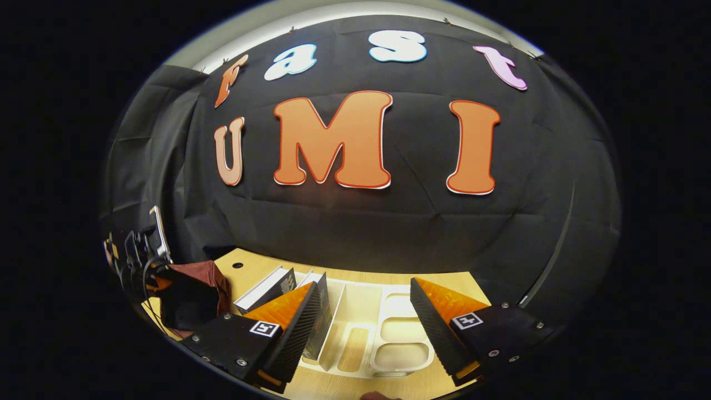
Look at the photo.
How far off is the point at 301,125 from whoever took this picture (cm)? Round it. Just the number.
45
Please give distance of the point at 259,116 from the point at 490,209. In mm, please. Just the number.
832
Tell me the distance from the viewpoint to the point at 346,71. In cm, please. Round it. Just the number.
40
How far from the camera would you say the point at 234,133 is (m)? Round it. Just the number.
0.51
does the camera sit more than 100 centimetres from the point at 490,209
No
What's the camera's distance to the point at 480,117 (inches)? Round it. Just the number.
14
